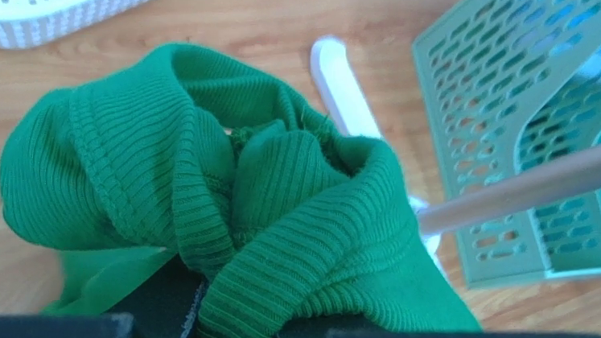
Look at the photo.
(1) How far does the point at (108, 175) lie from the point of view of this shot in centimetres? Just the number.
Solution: 9.7
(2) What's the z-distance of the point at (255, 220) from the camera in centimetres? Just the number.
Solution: 9.5
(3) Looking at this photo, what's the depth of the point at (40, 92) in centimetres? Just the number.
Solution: 38.2
